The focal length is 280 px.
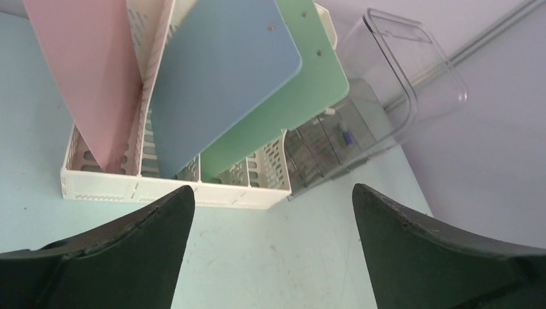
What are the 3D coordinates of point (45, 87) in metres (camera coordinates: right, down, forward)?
(-0.359, -0.107, 0.430)

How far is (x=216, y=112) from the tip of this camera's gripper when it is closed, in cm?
23.7

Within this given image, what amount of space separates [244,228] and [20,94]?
40.2 centimetres

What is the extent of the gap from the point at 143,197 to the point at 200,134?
13.2cm

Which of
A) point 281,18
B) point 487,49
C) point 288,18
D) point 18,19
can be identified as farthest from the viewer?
point 487,49

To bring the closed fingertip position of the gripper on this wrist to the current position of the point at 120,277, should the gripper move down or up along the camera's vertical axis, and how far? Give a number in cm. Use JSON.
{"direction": "down", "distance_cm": 1.7}

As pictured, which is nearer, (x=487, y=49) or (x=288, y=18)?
(x=288, y=18)

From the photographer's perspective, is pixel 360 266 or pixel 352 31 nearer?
pixel 352 31

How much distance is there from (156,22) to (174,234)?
0.419 metres

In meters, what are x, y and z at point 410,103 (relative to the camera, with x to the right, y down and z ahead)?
(0.181, -0.069, 0.366)

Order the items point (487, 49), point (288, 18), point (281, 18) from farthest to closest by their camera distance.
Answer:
point (487, 49), point (288, 18), point (281, 18)

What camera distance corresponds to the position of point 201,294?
0.412 m

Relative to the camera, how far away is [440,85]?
486mm

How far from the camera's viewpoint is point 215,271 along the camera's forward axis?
438 mm

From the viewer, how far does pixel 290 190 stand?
0.478m

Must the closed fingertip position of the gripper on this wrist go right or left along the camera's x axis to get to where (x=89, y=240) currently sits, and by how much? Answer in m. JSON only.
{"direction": "left", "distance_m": 0.049}

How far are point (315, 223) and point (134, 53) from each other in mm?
465

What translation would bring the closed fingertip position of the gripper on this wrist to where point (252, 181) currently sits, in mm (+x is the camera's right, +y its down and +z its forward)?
(-43, 33, 400)

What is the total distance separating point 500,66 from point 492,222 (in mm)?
437

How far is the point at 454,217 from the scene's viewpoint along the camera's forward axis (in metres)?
0.844

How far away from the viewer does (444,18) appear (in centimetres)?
69.7

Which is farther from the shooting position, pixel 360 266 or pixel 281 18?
pixel 360 266

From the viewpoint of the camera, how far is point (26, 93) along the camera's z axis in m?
0.411

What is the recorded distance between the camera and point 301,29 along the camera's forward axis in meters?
0.378

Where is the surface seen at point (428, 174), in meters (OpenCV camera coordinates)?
(0.512, 0.062, 0.913)

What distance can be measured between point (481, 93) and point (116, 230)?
3.258 ft

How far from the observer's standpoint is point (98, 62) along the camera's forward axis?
0.317 metres
